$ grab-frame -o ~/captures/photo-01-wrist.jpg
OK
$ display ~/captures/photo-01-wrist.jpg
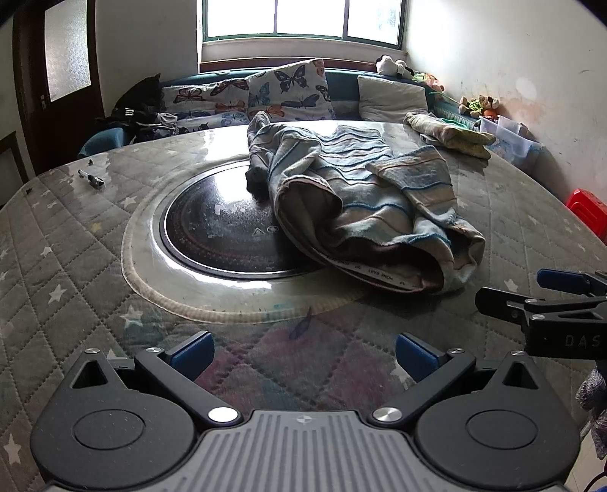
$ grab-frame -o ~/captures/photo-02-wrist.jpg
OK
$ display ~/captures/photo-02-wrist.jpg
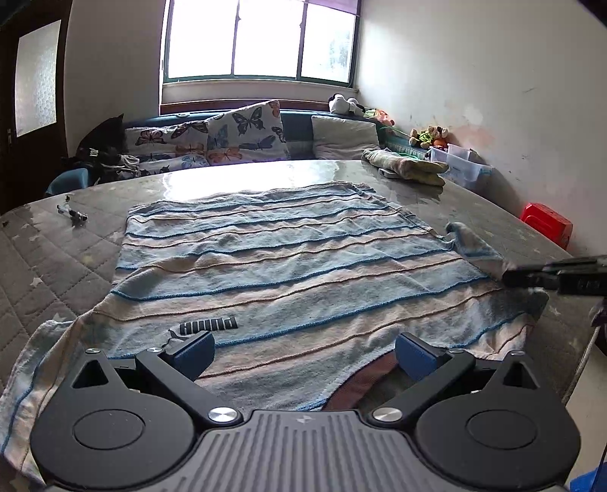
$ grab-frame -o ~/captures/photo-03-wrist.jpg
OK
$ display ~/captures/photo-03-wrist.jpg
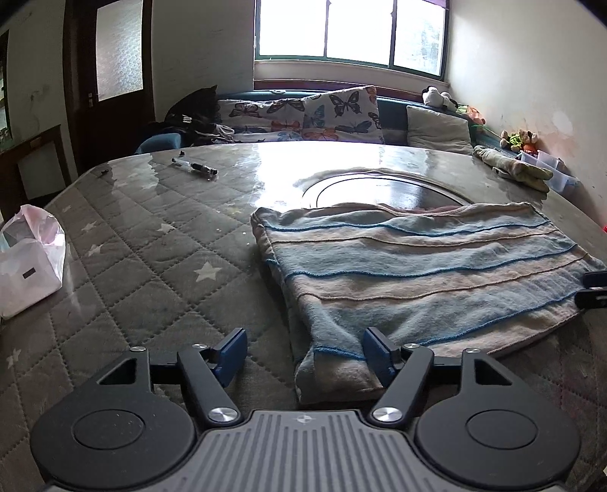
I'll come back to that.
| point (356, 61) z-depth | 233.5 cm |
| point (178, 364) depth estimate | 8.6 cm |
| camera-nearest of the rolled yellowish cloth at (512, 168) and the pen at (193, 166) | the pen |
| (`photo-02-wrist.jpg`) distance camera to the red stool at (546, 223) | 109.2 cm |
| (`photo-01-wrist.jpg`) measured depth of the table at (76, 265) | 22.5 cm |
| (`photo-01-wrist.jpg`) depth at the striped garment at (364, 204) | 26.2 cm |
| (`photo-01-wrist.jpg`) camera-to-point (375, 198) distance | 27.4 cm |
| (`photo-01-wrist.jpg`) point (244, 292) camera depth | 21.5 cm |
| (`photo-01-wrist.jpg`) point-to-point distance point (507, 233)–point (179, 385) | 37.9 cm |
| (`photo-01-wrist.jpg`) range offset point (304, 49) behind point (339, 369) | 194.4 cm |
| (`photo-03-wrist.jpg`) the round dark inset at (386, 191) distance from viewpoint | 39.4 cm |
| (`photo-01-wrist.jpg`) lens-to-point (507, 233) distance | 29.5 cm |
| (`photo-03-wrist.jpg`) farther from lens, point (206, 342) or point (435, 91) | point (435, 91) |
